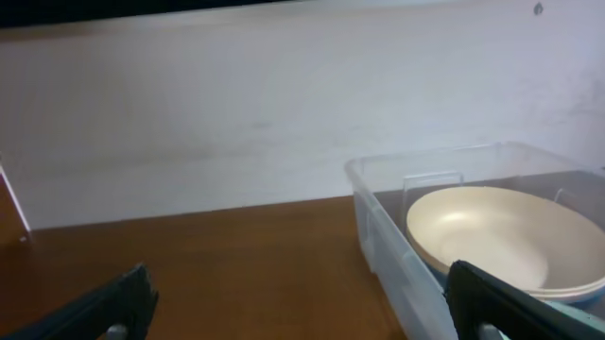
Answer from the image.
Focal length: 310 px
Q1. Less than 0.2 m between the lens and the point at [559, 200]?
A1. No

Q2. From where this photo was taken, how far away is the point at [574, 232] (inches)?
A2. 14.0 in

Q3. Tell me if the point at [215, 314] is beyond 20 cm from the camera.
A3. Yes

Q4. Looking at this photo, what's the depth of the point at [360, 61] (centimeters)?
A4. 58.1 cm

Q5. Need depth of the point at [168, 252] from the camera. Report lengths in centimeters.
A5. 51.7 cm

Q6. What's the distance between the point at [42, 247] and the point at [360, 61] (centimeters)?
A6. 69.5 cm

